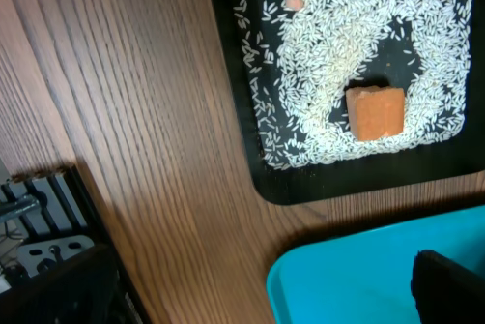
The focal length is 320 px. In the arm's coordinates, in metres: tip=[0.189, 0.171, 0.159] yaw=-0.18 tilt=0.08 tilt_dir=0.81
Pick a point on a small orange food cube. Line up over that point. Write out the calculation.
Small orange food cube: pixel (376, 104)
Where the gripper would land: (255, 114)
Error right in the picture ≈ 0.086 m
Error up in the picture ≈ 0.015 m
Picture right, in the arm's axes = (cos(yaw), sin(yaw)) = (cos(-0.18), sin(-0.18)) = (0.984, -0.179)
Picture up, in the arm's axes = (-sin(yaw), cos(yaw)) = (0.179, 0.984)
Move = error right × picture right + error up × picture up = 0.086 × (0.984, -0.179) + 0.015 × (0.179, 0.984) = (0.087, -0.001) m
Goal = tip + move = (0.189, 0.171) + (0.087, -0.001) = (0.276, 0.170) m
Distance to move = √(0.087² + (-0.001)²) = 0.087 m
Already lined up (within 0.02 m)? 0.087 ≥ 0.02, so no
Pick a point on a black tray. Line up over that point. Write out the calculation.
Black tray: pixel (460, 156)
Where the gripper would land: (255, 114)
Error right in the picture ≈ 0.173 m
Error up in the picture ≈ -0.035 m
Picture right, in the arm's axes = (cos(yaw), sin(yaw)) = (cos(-0.18), sin(-0.18)) = (0.984, -0.179)
Picture up, in the arm's axes = (-sin(yaw), cos(yaw)) = (0.179, 0.984)
Move = error right × picture right + error up × picture up = 0.173 × (0.984, -0.179) + (-0.035) × (0.179, 0.984) = (0.164, -0.065) m
Goal = tip + move = (0.189, 0.171) + (0.164, -0.065) = (0.353, 0.106) m
Distance to move = √(0.164² + (-0.065)²) = 0.176 m
Already lined up (within 0.02 m)? 0.176 ≥ 0.02, so no
